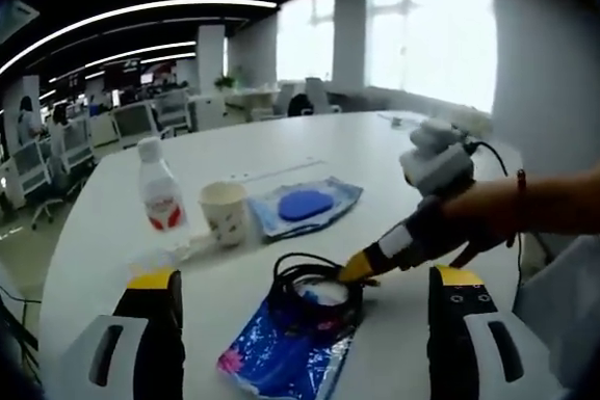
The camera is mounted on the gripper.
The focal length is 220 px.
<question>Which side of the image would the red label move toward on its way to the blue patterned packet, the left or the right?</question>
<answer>right</answer>
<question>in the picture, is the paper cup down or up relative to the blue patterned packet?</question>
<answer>up</answer>
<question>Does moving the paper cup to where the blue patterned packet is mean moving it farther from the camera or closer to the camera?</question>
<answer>closer</answer>
